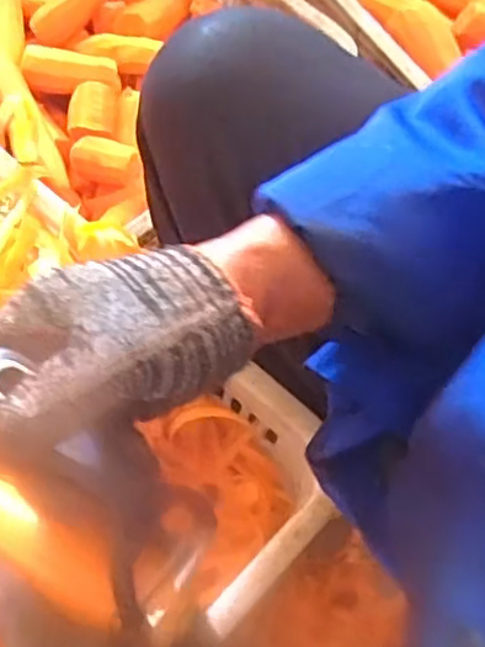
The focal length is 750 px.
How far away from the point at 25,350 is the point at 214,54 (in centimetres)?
24.5

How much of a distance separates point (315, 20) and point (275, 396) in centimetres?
41.8

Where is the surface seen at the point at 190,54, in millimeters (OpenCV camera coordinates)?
(-33, -163, 451)

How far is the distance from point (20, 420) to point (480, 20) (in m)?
0.663

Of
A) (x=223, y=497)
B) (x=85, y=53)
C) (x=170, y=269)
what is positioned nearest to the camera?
(x=170, y=269)

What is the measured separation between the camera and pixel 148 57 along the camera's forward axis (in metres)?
0.775

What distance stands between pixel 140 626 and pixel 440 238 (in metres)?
0.203

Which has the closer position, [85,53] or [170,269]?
[170,269]

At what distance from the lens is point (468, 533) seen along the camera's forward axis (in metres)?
0.299

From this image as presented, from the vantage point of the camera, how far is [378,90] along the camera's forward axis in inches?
18.27

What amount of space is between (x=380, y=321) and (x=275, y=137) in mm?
160

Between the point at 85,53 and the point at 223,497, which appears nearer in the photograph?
the point at 223,497

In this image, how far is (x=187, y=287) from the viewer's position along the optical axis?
1.004 feet

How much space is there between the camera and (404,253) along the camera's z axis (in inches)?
13.20

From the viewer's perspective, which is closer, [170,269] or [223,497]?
[170,269]

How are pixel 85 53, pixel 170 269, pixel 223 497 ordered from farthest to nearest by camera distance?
1. pixel 85 53
2. pixel 223 497
3. pixel 170 269

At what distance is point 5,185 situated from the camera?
1.944 ft

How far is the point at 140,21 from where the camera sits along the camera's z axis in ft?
2.577

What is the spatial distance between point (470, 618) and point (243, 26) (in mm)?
337

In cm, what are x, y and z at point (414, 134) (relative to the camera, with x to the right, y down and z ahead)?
(7.6, -8.7, 36.2)

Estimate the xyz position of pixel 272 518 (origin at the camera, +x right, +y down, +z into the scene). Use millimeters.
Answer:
(20, 149, 592)

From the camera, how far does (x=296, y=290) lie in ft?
1.122

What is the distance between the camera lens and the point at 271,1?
77.4 cm
